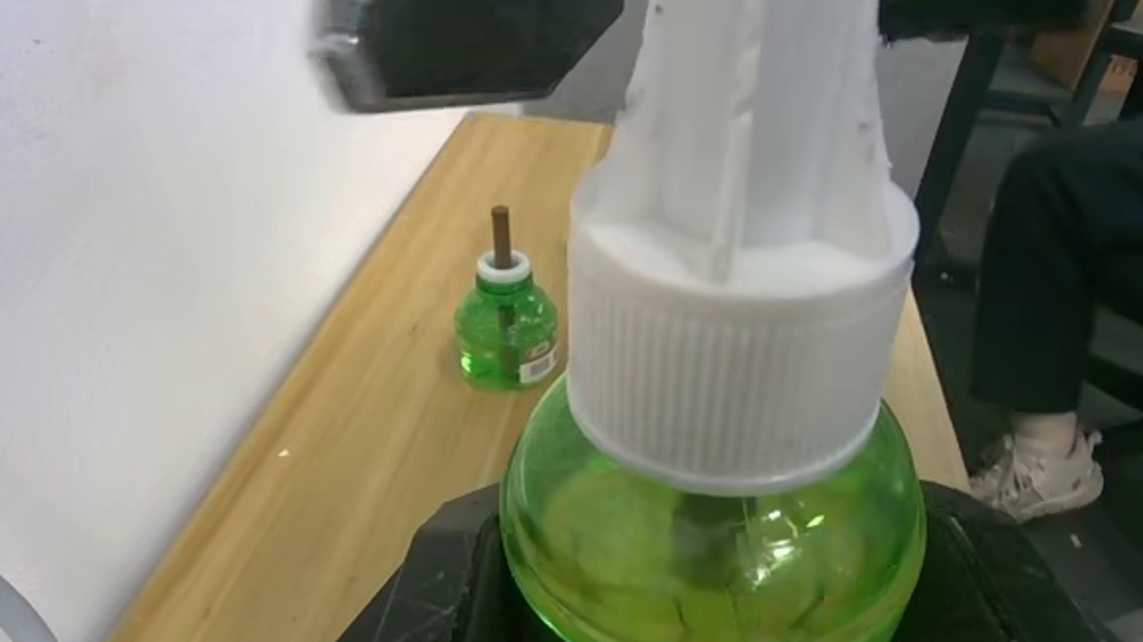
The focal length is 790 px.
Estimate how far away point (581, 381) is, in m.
0.065
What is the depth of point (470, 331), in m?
0.307
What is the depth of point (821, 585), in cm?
6.7
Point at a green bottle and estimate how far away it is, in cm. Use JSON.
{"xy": [714, 597], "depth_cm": 6.5}
